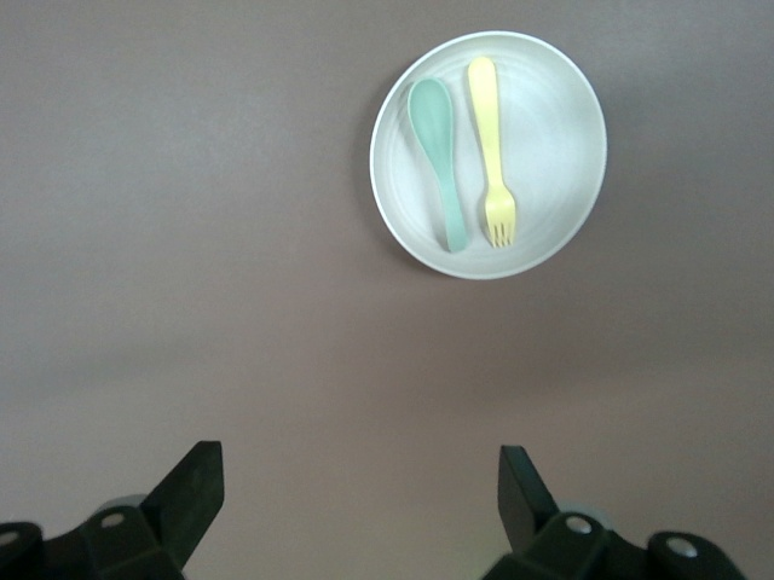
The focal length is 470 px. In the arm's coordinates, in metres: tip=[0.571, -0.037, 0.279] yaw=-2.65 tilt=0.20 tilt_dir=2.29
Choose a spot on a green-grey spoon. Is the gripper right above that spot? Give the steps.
Green-grey spoon: at (431, 114)
Where the gripper would land: (364, 275)
Offset right in the image: about 0.060 m
Offset up in the image: about 0.139 m
Image right, in the arm's axes = (cos(yaw), sin(yaw)) = (cos(-2.65), sin(-2.65)) = (-0.882, -0.472)
Image up, in the arm's axes = (-sin(yaw), cos(yaw)) = (0.472, -0.882)
Move = offset right * image right + offset up * image up = 0.060 * (-0.882, -0.472) + 0.139 * (0.472, -0.882) = (0.013, -0.151) m
Goal = tip + move = (0.571, -0.037) + (0.013, -0.151) = (0.584, -0.188) m
Distance to move = sqrt(0.013^2 + (-0.151)^2) = 0.152 m
Lined up (within 0.02 m)? 0.152 >= 0.02, so no
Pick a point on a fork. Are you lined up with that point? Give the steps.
Fork: at (481, 75)
Where the gripper would land: (364, 275)
Offset right in the image: about 0.101 m
Offset up in the image: about 0.168 m
Image right, in the arm's axes = (cos(yaw), sin(yaw)) = (cos(-2.65), sin(-2.65)) = (-0.882, -0.472)
Image up, in the arm's axes = (-sin(yaw), cos(yaw)) = (0.472, -0.882)
Move = offset right * image right + offset up * image up = 0.101 * (-0.882, -0.472) + 0.168 * (0.472, -0.882) = (-0.010, -0.196) m
Goal = tip + move = (0.571, -0.037) + (-0.010, -0.196) = (0.561, -0.233) m
Distance to move = sqrt((-0.010)^2 + (-0.196)^2) = 0.196 m
Lined up (within 0.02 m)? 0.196 >= 0.02, so no
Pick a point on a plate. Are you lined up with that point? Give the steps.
Plate: at (552, 121)
Where the gripper would land: (364, 275)
Offset right in the image: about 0.166 m
Offset up in the image: about 0.132 m
Image right, in the arm's axes = (cos(yaw), sin(yaw)) = (cos(-2.65), sin(-2.65)) = (-0.882, -0.472)
Image up, in the arm's axes = (-sin(yaw), cos(yaw)) = (0.472, -0.882)
Move = offset right * image right + offset up * image up = 0.166 * (-0.882, -0.472) + 0.132 * (0.472, -0.882) = (-0.084, -0.195) m
Goal = tip + move = (0.571, -0.037) + (-0.084, -0.195) = (0.487, -0.232) m
Distance to move = sqrt((-0.084)^2 + (-0.195)^2) = 0.212 m
Lined up (within 0.02 m)? 0.212 >= 0.02, so no
